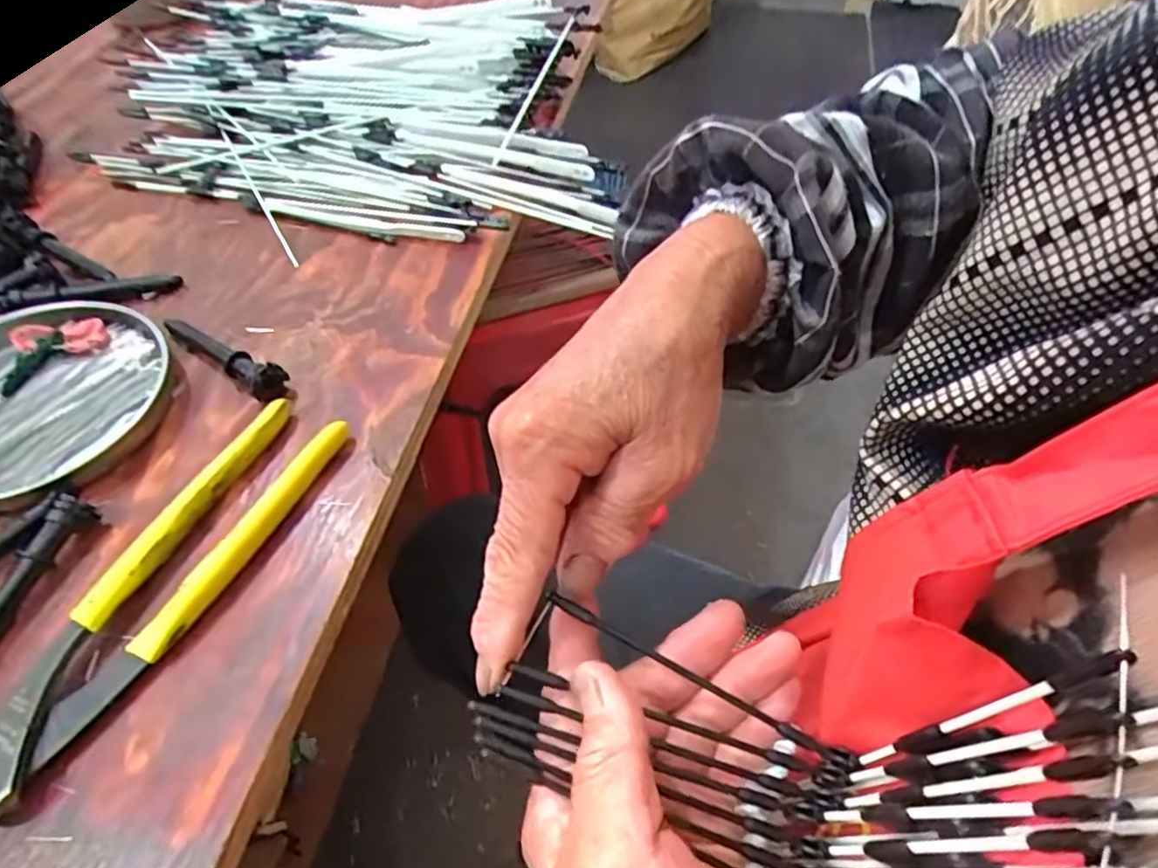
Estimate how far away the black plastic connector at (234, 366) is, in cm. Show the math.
Edge pixels: (164, 326), (288, 383)
Physical size ~ 7.5 cm
Size in the image = sqrt((288 - 164)**2 + (383 - 326)**2) = 136 px
Focal length ~ 650 px
Distance = focal length * physical size / size in the image = 650 * 7.5 / 136 = 35.8 cm
